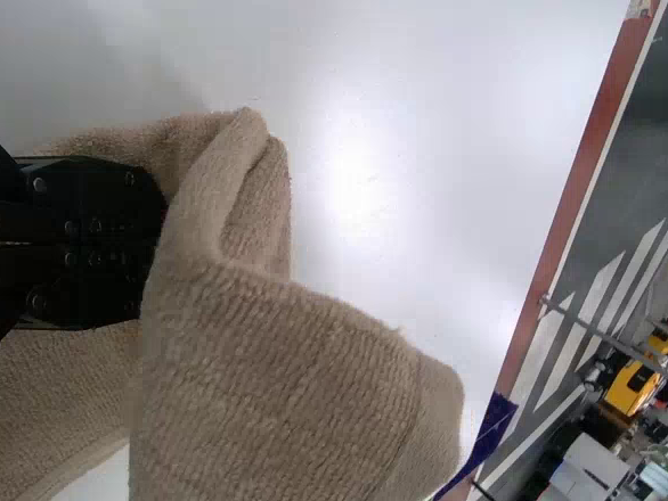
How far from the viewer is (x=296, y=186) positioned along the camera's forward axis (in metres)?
0.253

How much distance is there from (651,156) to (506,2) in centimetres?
401.0

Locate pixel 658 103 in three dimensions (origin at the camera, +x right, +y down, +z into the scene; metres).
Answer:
(2.175, -0.992, 3.002)

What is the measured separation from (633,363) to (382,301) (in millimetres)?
7227

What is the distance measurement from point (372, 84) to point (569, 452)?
8.670 metres

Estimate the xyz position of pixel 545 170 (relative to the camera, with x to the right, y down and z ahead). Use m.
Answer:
(0.206, -0.078, 0.437)

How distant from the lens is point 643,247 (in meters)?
4.801

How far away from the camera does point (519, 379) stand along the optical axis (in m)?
4.213

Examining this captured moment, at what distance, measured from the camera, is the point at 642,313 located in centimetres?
670.5

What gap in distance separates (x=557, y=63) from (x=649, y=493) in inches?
363.39

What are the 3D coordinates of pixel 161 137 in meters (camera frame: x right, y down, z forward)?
(-0.073, -0.048, 0.187)

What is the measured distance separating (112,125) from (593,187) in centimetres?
337.6

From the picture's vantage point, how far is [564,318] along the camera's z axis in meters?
4.160

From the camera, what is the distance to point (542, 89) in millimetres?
362

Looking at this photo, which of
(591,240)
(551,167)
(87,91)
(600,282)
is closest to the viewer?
(87,91)

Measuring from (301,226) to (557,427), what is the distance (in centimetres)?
814.8

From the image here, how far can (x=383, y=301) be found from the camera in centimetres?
37.5

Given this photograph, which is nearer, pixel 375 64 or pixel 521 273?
pixel 375 64

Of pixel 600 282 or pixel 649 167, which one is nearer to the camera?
pixel 649 167

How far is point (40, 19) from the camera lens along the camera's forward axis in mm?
144

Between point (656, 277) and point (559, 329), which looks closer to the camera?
point (559, 329)

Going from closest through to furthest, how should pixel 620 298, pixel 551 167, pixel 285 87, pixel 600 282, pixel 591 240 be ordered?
pixel 285 87, pixel 551 167, pixel 591 240, pixel 600 282, pixel 620 298

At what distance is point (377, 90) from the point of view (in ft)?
0.835
